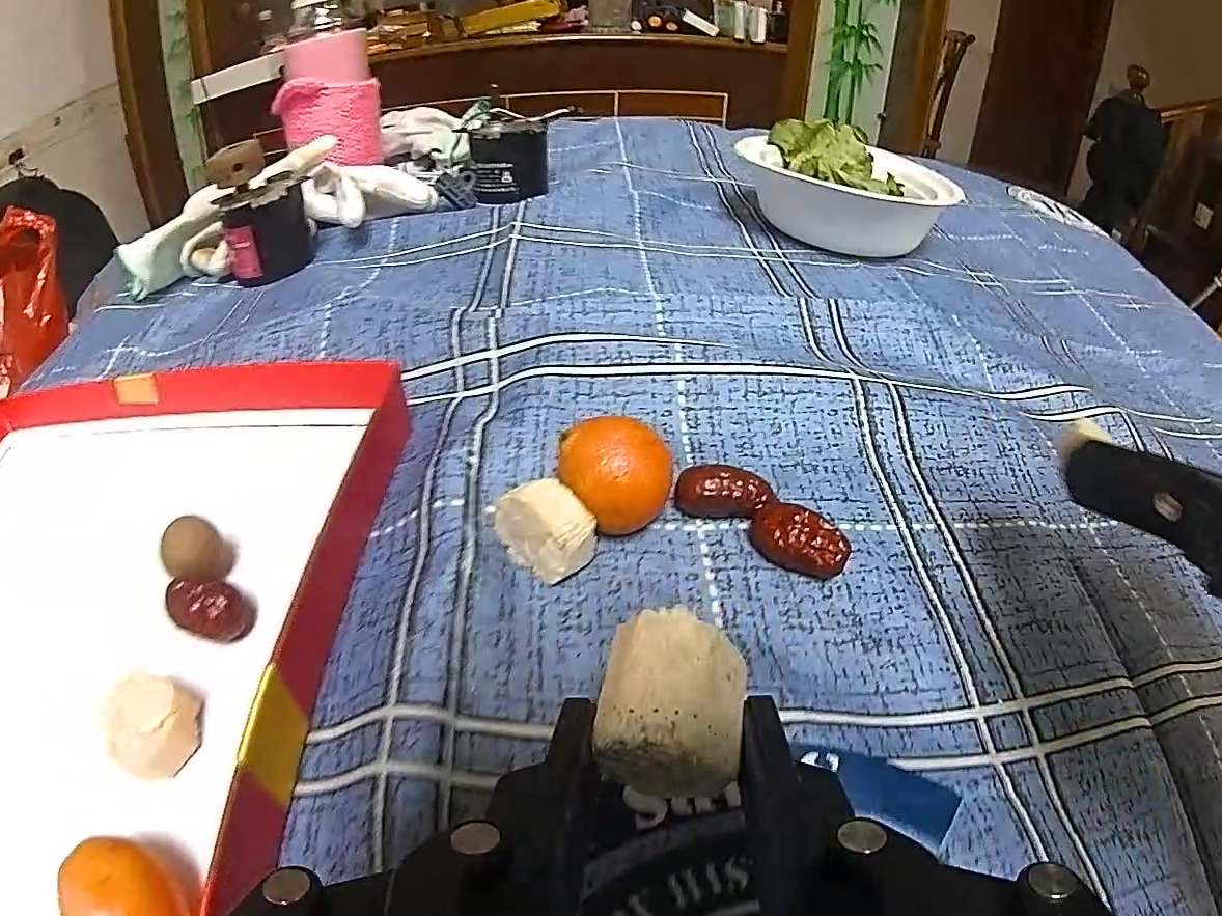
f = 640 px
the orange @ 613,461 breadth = 2.9 cm
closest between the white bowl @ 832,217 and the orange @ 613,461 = the orange
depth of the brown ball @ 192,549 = 15.1 cm
